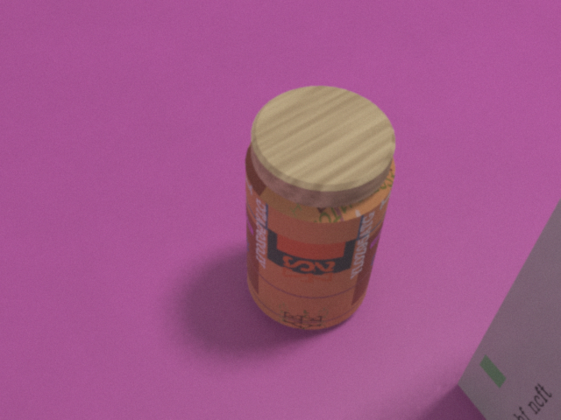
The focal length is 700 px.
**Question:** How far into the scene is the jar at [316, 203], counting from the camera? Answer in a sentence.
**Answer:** Looking through the camera, the jar at [316, 203] is about 29.2 cm away.

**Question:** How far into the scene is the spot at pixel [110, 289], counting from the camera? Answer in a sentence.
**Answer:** Looking through the camera, the spot at pixel [110, 289] is about 39.3 cm away.

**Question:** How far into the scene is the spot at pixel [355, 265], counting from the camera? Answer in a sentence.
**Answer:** Looking through the camera, the spot at pixel [355, 265] is about 33.5 cm away.

